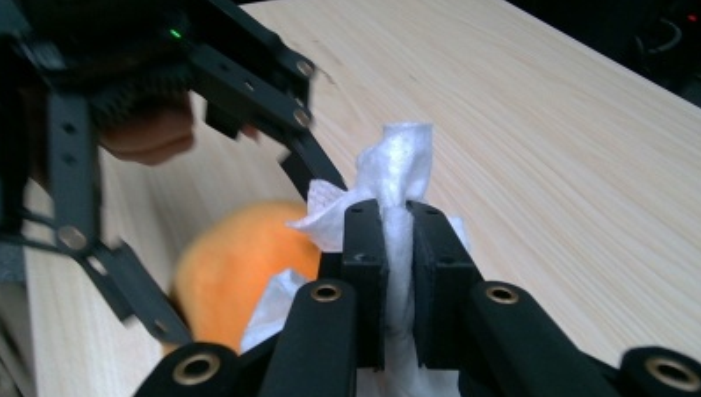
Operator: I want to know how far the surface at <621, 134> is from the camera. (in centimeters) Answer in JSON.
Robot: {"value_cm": 36.0}
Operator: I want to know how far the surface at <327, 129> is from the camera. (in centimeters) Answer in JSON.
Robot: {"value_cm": 33.0}
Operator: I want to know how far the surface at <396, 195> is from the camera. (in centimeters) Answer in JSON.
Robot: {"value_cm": 9.8}
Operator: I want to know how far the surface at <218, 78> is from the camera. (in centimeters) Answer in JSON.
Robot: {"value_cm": 14.0}
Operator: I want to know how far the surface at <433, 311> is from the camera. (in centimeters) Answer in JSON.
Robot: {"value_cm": 7.3}
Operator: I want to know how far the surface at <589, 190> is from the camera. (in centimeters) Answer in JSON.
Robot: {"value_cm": 30.5}
